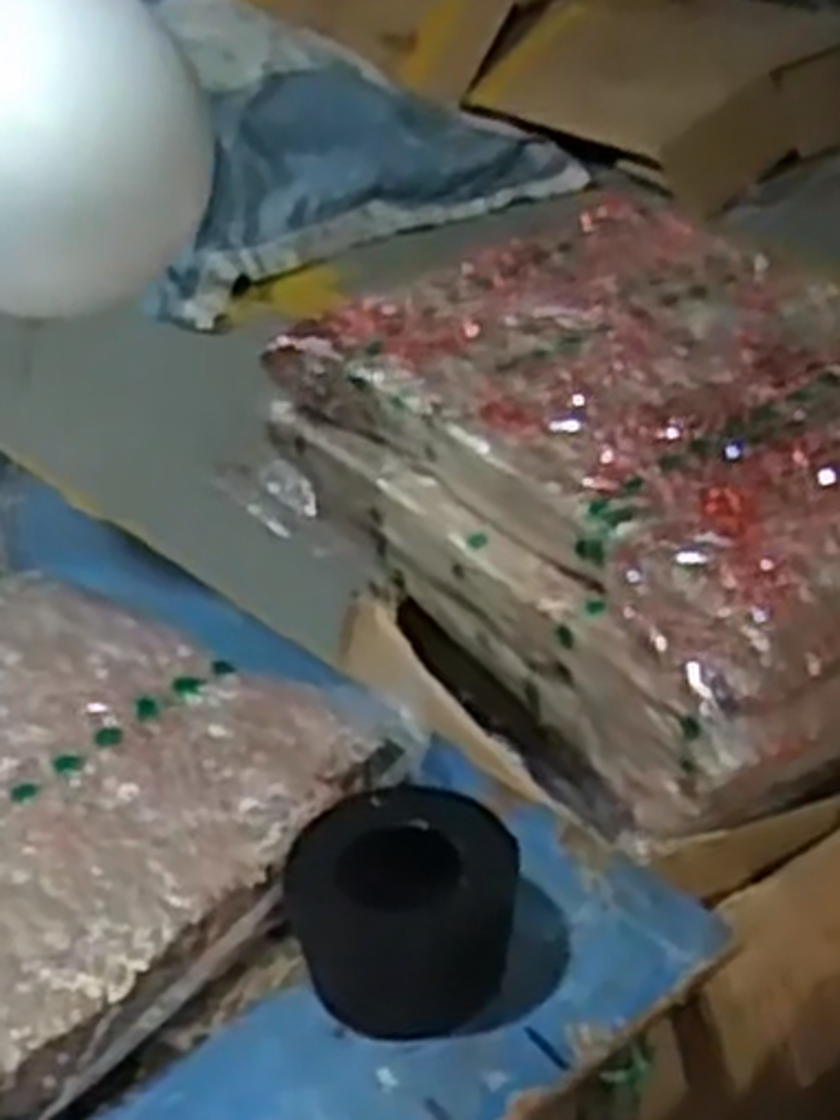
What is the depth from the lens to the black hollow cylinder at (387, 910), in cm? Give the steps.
Opposite edges: (402, 782), (402, 1040)
Actual size parallel to the image plane ≈ 13.1 cm
Size in the image = 1040 - 782 = 258 px
Focal length ≈ 1660 px
Depth = focal length · actual size / size in the image = 1660 · 13.1 / 258 = 84.3 cm
